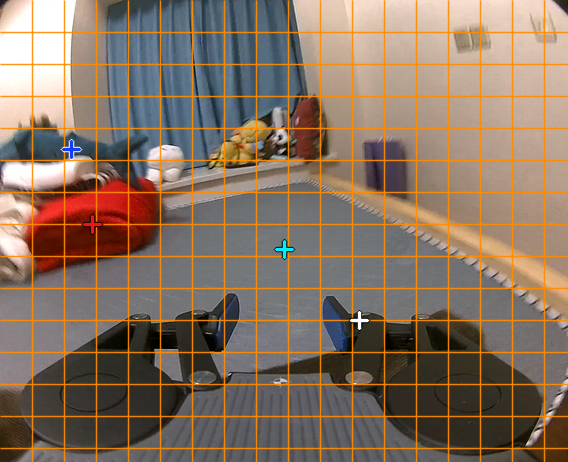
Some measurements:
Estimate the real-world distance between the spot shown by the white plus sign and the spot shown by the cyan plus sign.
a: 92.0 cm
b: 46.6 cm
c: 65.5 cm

c: 65.5 cm

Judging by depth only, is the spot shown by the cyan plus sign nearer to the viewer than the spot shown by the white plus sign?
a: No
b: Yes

a: No

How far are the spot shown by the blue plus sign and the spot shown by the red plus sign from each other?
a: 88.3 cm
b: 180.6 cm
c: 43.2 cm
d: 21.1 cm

c: 43.2 cm

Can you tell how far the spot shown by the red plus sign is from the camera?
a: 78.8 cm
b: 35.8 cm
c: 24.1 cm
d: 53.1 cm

a: 78.8 cm

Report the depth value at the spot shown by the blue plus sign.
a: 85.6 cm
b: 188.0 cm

a: 85.6 cm

